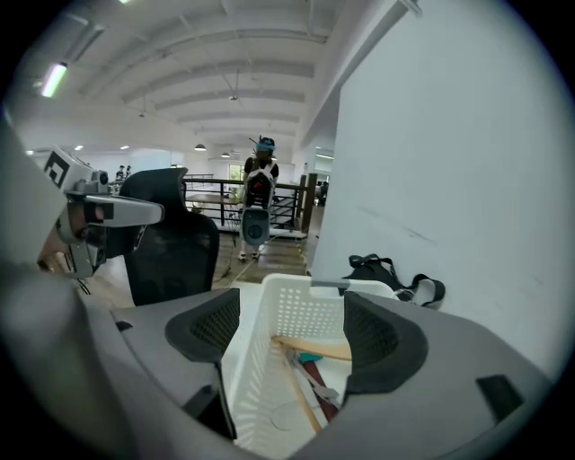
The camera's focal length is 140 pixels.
<question>Tell me the distance from the viewpoint to the basket at (310,290).</question>
<answer>10.0 inches</answer>
<question>So how far away from us is pixel (173,180) in this picture?</question>
<answer>12.5 inches</answer>
<question>Which one is more distant from the lens: pixel (349,170) or pixel (322,109)?</question>
<answer>Pixel (322,109)</answer>
